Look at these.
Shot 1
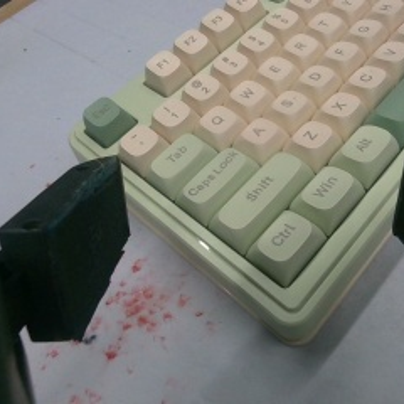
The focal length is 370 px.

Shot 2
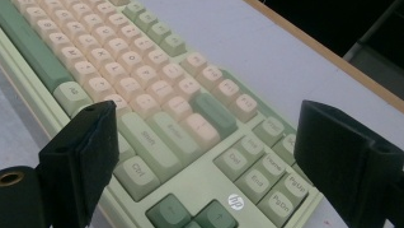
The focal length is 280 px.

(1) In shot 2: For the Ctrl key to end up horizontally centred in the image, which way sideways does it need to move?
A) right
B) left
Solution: A
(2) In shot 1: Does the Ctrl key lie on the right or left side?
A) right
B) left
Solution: A
